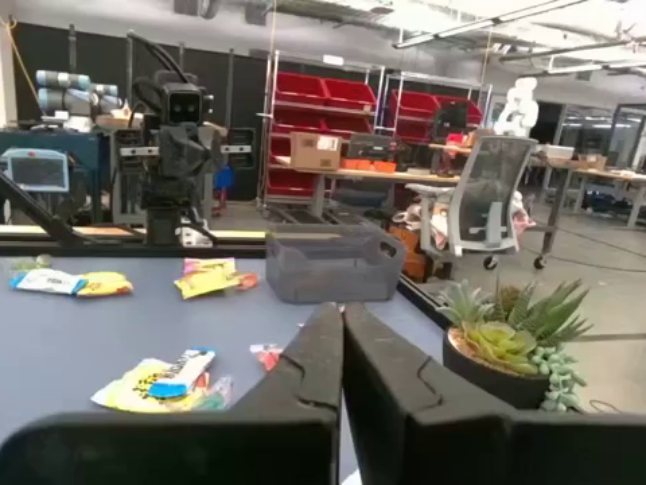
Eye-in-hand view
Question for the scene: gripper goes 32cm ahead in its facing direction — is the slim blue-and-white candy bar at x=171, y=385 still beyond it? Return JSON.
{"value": false}

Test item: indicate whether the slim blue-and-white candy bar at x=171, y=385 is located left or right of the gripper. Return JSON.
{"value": "left"}

